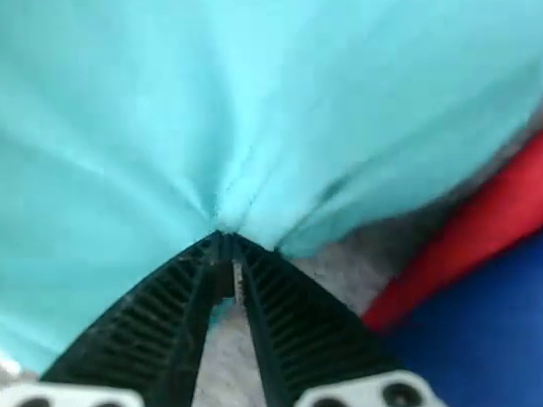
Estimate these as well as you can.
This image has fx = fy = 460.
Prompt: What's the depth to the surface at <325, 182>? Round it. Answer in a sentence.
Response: That's 11 cm.

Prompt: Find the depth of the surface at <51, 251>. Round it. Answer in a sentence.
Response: The surface at <51, 251> sits about 14 cm away.

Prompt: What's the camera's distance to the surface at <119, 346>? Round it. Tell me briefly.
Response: 9 cm or so.

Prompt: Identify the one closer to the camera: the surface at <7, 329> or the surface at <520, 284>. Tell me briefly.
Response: The surface at <520, 284>, it seems.

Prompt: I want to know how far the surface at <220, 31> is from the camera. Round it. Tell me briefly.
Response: Depth: 10 cm.

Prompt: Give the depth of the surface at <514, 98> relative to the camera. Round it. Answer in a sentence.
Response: It's roughly 10 cm from the lens.

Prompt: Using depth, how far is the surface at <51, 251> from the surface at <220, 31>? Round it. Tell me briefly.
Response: ~9 cm

